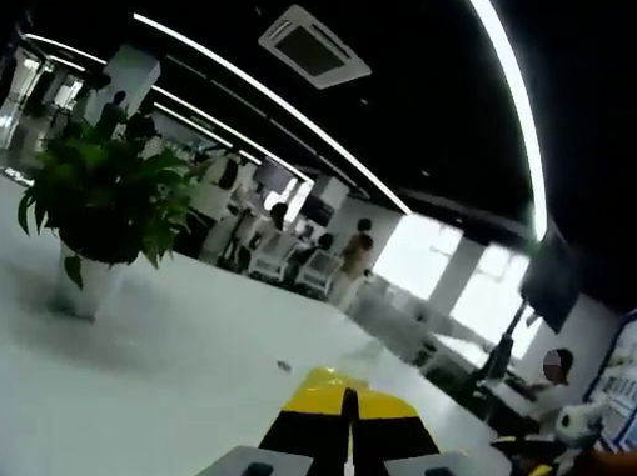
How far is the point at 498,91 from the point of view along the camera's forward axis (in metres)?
1.558

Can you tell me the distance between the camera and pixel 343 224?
691.9cm

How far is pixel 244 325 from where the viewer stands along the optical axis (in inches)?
27.21

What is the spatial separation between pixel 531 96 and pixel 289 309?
190.7 centimetres

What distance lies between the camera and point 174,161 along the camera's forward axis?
14.20 inches

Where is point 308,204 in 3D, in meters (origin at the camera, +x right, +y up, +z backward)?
(-0.150, 0.491, -3.856)

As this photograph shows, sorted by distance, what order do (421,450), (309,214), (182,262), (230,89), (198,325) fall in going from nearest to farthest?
(421,450) < (198,325) < (182,262) < (309,214) < (230,89)

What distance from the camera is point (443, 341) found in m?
2.108

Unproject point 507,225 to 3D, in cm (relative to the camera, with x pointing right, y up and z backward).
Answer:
(303.1, 27.7, -350.9)

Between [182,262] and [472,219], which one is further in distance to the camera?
[472,219]

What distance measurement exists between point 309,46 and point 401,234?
462.3cm

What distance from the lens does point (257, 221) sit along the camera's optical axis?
3.158m

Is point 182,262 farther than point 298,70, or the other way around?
point 298,70

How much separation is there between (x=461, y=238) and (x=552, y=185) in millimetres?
2807

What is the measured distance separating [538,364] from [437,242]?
10.374 feet

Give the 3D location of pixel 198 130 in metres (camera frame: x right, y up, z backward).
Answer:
(-2.993, 2.668, -5.665)

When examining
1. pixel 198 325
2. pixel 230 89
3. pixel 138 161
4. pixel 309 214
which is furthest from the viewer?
pixel 230 89

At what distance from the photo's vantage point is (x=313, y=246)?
11.881ft

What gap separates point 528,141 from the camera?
1.459 meters

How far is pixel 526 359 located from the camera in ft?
9.620

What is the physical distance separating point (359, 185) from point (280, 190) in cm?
320.7

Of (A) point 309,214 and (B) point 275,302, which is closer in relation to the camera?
(B) point 275,302

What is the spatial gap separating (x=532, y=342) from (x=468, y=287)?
64.10 inches
